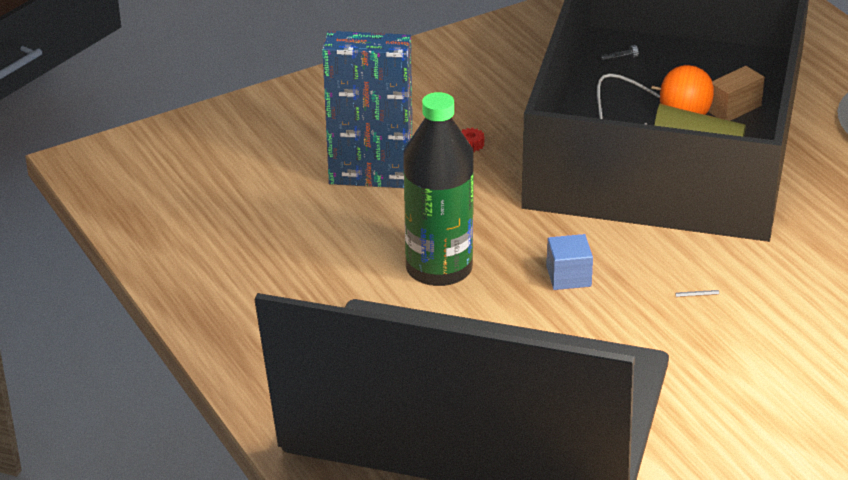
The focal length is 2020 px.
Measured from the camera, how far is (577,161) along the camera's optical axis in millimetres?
2072

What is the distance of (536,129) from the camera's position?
206.0 centimetres

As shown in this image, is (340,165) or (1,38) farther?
(1,38)

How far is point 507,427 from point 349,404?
141mm

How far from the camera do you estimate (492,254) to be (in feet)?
6.770

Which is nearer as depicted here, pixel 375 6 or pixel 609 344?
pixel 609 344

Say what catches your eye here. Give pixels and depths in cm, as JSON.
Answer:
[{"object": "block", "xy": [737, 93], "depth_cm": 223.1}, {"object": "gear", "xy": [474, 138], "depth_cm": 220.7}]

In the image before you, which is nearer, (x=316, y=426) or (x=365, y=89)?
(x=316, y=426)

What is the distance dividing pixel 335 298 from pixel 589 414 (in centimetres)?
41.0

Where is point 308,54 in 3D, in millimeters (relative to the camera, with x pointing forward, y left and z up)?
(3719, 212, 341)

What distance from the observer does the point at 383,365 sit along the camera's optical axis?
1704 mm

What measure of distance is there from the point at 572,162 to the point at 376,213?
0.214 m

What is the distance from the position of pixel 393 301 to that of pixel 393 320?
1.125ft

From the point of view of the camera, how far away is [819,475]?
5.917ft

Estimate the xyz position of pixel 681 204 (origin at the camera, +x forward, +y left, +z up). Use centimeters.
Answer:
(207.4, -26.4, 3.6)

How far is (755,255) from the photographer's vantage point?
2.058 meters

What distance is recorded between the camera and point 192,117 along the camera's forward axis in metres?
2.268

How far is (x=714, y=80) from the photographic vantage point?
2242 millimetres
